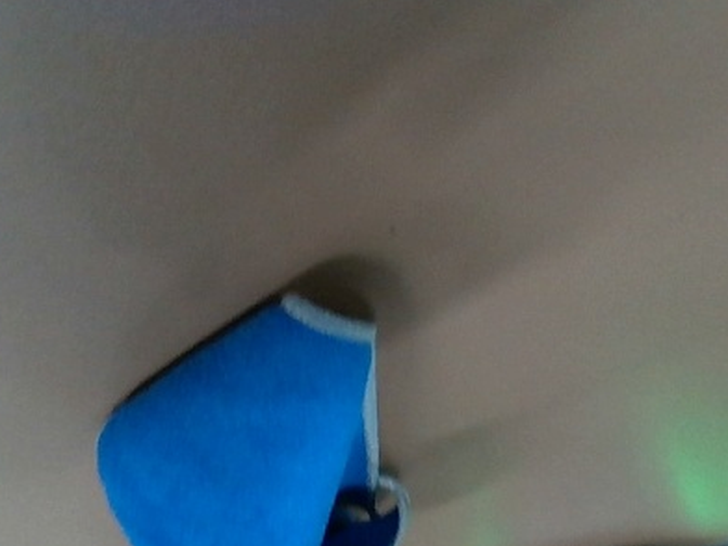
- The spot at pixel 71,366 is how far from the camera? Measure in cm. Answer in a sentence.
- The spot at pixel 71,366 sits 26 centimeters from the camera.
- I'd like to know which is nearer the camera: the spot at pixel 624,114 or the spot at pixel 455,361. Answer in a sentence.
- From the camera's viewpoint, the closer of the spot at pixel 624,114 and the spot at pixel 455,361 is the spot at pixel 624,114.
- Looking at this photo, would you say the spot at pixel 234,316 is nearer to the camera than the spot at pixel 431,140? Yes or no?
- No
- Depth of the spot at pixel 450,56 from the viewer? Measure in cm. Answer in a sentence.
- The picture puts the spot at pixel 450,56 at a depth of 18 centimeters.
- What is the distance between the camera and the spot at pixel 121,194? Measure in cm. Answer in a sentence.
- The distance between the camera and the spot at pixel 121,194 comes out to 21 centimeters.
